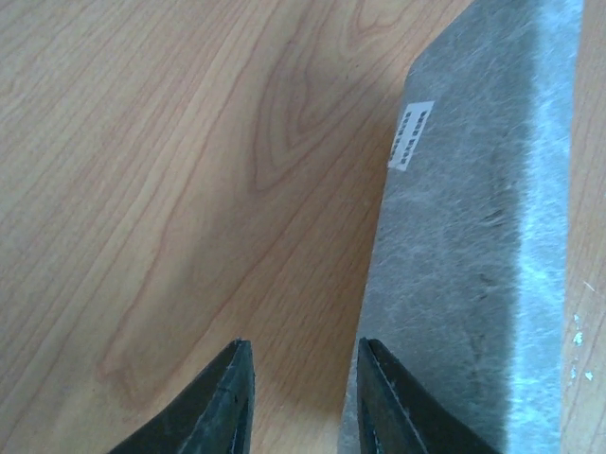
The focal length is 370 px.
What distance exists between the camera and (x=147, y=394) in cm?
13.1

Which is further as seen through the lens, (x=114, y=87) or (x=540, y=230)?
(x=114, y=87)

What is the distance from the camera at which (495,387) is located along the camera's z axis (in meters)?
0.073

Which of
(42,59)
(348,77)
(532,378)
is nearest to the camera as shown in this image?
(532,378)

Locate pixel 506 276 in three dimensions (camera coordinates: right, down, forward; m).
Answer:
(0.044, 0.010, 0.078)

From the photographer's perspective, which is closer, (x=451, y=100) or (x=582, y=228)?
(x=451, y=100)

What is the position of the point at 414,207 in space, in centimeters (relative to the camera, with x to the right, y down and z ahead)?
(3.7, -0.7, 11.8)

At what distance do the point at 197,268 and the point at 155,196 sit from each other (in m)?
0.033

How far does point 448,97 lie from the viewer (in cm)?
12.0

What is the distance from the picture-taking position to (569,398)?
16.8cm

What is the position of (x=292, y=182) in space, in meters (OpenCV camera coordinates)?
(-0.003, -0.020, 0.159)

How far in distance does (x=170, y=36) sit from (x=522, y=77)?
13.9cm

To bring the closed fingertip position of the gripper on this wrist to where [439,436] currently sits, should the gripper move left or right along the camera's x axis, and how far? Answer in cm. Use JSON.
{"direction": "right", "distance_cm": 1.9}

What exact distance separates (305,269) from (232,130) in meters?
0.067

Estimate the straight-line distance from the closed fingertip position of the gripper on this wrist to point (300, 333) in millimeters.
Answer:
53

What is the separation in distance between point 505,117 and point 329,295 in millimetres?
91

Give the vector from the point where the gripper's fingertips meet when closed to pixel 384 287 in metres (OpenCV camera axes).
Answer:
(0.026, -0.016, 0.024)

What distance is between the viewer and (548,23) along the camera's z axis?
0.308 ft

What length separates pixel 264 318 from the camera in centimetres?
14.6

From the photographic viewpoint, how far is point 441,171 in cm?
11.1

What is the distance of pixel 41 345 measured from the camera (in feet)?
0.416

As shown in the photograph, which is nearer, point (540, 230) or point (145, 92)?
point (540, 230)

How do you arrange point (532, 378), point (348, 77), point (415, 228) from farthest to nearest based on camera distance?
point (348, 77)
point (415, 228)
point (532, 378)

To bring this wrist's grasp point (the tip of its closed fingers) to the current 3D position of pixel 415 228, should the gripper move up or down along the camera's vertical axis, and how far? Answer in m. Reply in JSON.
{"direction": "up", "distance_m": 0.035}

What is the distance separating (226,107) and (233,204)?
0.044 metres

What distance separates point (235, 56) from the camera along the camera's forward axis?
16.6 cm

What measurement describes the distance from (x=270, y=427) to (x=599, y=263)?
18.1cm
